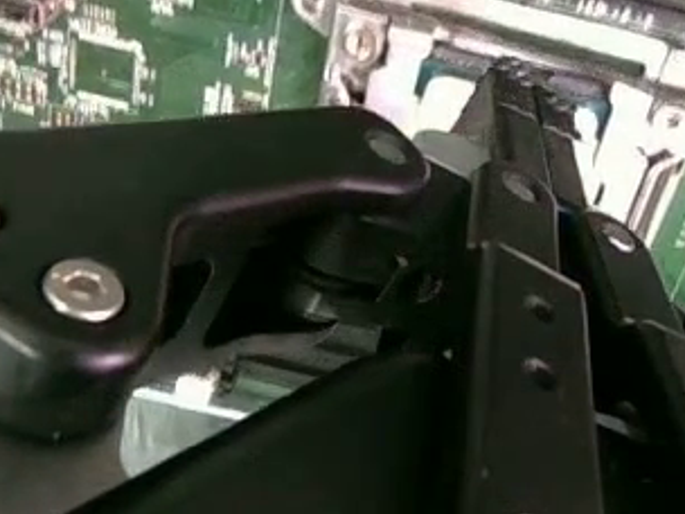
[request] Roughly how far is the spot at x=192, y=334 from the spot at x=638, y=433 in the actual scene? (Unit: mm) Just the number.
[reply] 48
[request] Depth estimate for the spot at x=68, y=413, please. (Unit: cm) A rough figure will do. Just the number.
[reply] 7
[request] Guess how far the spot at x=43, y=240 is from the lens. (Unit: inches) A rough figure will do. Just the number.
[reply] 3
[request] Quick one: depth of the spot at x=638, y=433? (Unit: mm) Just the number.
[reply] 90
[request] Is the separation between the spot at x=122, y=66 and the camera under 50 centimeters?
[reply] Yes.
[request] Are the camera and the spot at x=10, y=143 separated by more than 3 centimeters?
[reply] Yes.
